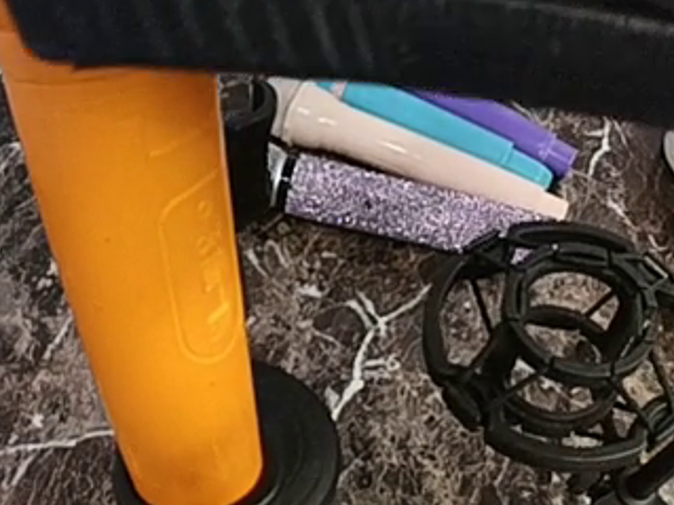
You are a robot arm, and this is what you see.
nearest pick (the point at <453, 315>, the point at <163, 368>) ... point at <163, 368>
the point at <279, 136> ↔ the point at <267, 195> distance (centimetres) ... 6.3
the point at <246, 199> camera depth (centimetres) ... 46.0
